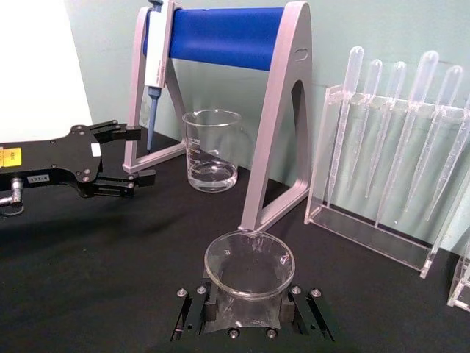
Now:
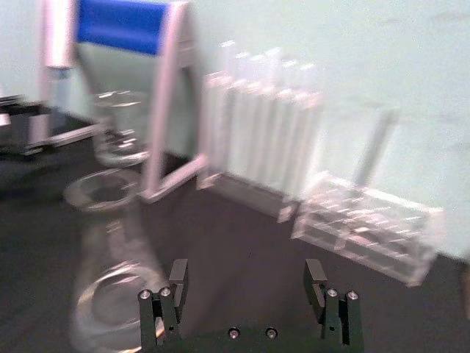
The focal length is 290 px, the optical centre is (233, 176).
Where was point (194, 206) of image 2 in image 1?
[304, 248]
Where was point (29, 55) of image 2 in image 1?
[119, 77]
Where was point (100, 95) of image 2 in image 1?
[189, 114]
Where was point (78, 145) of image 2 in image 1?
[165, 167]
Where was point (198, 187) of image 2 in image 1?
[303, 222]
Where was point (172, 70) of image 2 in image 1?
[286, 85]
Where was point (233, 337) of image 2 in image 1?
on the gripper
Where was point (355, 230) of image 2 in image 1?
out of view
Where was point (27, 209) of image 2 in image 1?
[119, 242]
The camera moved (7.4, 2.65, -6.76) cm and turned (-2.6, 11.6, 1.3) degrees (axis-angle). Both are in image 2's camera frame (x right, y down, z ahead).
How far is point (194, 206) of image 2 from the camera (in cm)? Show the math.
Match in image 1: (304, 248)
Lens distortion: small
Corrected for the turn = (304, 248) rotated by (2.6, -11.6, -1.3) degrees = (245, 231)
Shift in x = 245 - 194 = 51 px
Pixels from centre = 245 - 233 = 12 px
Depth = (focal length * move right - pixels from centre * move ahead) / shift = (290 * 7.4 - 12 * (-6.76)) / 51 = (2146 - (-81.12)) / 51 = 2227.12 / 51 = 43.7 cm
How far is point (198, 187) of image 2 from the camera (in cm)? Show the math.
Match in image 1: (303, 222)
Lens distortion: small
Corrected for the turn = (303, 222) rotated by (2.6, -11.6, -1.3) degrees = (244, 207)
Shift in x = 244 - 198 = 46 px
Pixels from centre = 244 - 233 = 11 px
Depth = (focal length * move right - pixels from centre * move ahead) / shift = (290 * 7.4 - 11 * (-6.76)) / 46 = (2146 - (-74.36)) / 46 = 2220.36 / 46 = 48.3 cm
